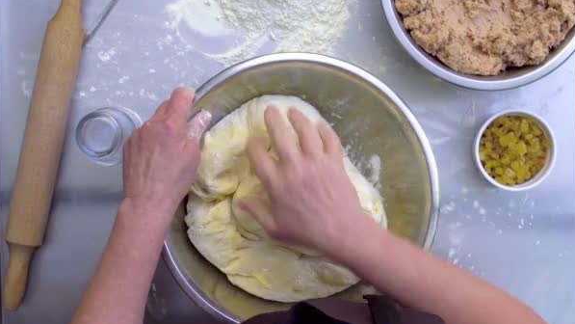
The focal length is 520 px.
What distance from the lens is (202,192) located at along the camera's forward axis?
0.67 metres

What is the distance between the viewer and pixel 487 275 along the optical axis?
790mm

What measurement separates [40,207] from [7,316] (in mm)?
194

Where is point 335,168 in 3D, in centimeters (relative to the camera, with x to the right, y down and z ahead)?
(6, 1, 60)

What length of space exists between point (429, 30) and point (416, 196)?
22cm

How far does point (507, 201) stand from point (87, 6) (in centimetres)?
69

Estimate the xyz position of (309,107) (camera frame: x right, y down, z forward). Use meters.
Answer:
(0.03, -0.07, 0.71)

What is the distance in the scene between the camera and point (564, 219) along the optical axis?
31.5 inches

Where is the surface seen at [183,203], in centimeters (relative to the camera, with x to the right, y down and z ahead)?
(-14, 6, 69)

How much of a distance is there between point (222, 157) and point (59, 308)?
36cm

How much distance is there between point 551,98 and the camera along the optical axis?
795mm

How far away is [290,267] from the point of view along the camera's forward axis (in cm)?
69

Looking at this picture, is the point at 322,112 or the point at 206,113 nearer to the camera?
the point at 206,113

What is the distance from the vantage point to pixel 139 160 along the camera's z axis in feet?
1.91

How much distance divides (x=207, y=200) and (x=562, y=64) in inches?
21.7

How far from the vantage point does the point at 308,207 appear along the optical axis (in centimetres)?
58

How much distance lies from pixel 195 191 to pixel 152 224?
11cm

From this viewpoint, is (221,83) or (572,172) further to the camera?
(572,172)

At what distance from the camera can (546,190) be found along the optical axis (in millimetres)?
796

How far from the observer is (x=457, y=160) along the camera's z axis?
79cm

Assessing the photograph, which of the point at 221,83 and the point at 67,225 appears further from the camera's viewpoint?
the point at 67,225
